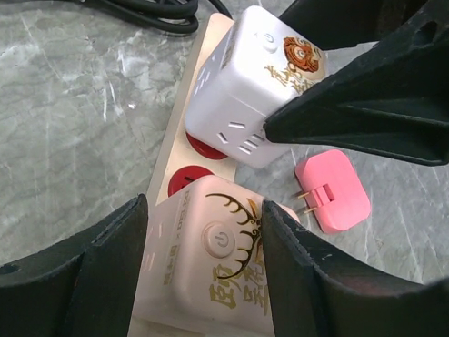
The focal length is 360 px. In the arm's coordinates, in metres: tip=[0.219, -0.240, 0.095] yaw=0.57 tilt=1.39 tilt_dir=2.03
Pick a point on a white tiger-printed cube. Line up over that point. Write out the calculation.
White tiger-printed cube: at (251, 94)
Spot straight below the gripper: (203, 206)
Error right in the picture ≈ 0.011 m
Error up in the picture ≈ 0.049 m
Picture right, in the arm's axes = (cos(yaw), sin(yaw)) = (cos(0.57), sin(0.57)) = (0.842, 0.540)
Picture up, in the arm's axes = (-sin(yaw), cos(yaw)) = (-0.540, 0.842)
Move = error right × picture right + error up × picture up = 0.011 × (0.842, 0.540) + 0.049 × (-0.540, 0.842) = (-0.017, 0.047) m
Target = tip + move = (0.219, -0.240) + (-0.017, 0.047) = (0.202, -0.193) m
Length of the move = √((-0.017)² + 0.047²) = 0.050 m
Lined up already (within 0.02 m)? 0.050 ≥ 0.02, so no
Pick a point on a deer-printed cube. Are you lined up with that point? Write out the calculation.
Deer-printed cube: at (219, 258)
Spot straight below the gripper: (203, 206)
Error right in the picture ≈ 0.002 m
Error up in the picture ≈ -0.023 m
Picture right, in the arm's axes = (cos(yaw), sin(yaw)) = (cos(0.57), sin(0.57)) = (0.842, 0.540)
Picture up, in the arm's axes = (-sin(yaw), cos(yaw)) = (-0.540, 0.842)
Move = error right × picture right + error up × picture up = 0.002 × (0.842, 0.540) + (-0.023) × (-0.540, 0.842) = (0.014, -0.018) m
Target = tip + move = (0.219, -0.240) + (0.014, -0.018) = (0.233, -0.258) m
Length of the move = √(0.014² + (-0.018)²) = 0.023 m
Lined up (within 0.02 m)? 0.023 ≥ 0.02, so no
